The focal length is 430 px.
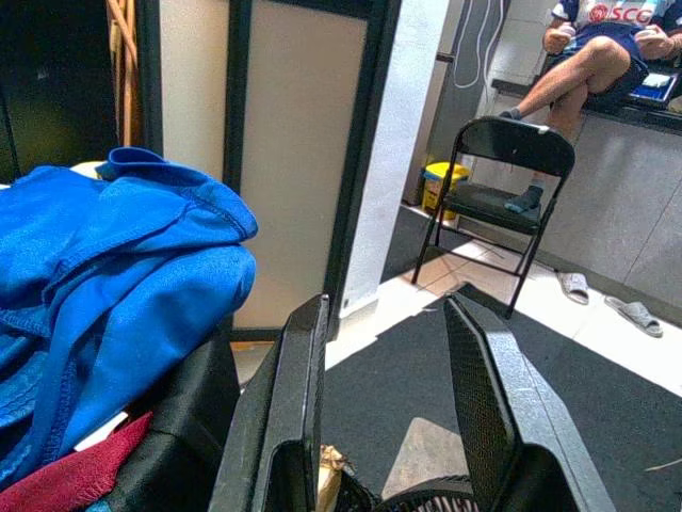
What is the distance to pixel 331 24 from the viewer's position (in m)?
0.958

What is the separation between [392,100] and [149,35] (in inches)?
22.95

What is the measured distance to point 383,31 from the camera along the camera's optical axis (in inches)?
38.95

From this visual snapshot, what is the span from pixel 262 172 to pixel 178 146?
0.207 metres

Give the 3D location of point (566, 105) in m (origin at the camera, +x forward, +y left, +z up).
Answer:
(1.554, -0.826, 0.534)

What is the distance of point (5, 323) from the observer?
221 millimetres

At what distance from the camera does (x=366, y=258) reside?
132.0 cm

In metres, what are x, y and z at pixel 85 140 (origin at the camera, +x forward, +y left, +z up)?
(0.433, 0.257, 0.113)

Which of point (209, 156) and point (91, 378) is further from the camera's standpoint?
point (209, 156)

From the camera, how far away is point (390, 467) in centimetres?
100.6

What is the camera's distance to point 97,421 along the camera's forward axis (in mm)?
206

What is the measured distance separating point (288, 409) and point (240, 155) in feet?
3.212

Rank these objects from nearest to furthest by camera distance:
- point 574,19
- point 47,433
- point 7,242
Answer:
point 47,433 < point 7,242 < point 574,19

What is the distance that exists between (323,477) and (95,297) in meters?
0.378

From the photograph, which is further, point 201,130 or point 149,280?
point 201,130

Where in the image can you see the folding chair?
(502, 181)

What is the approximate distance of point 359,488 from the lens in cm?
50.2

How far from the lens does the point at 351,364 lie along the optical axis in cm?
129.4
